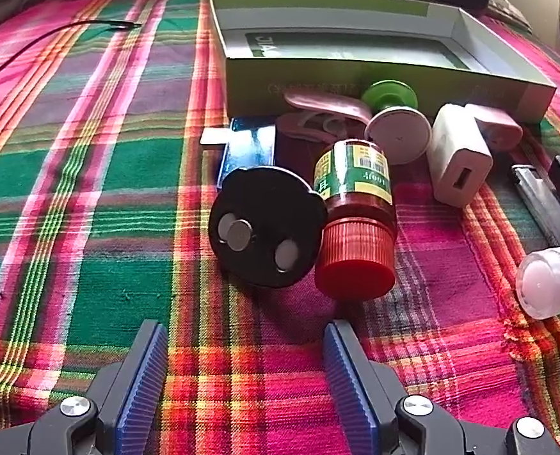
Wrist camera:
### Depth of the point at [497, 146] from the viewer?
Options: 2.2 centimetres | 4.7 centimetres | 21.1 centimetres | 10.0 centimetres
21.1 centimetres

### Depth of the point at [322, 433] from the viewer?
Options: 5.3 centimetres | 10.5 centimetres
10.5 centimetres

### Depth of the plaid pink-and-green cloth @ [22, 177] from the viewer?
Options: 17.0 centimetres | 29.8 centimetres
17.0 centimetres

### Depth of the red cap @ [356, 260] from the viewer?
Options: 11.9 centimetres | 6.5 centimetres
11.9 centimetres

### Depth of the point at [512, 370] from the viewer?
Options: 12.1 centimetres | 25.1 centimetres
12.1 centimetres

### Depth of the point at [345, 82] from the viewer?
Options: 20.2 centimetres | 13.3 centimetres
20.2 centimetres

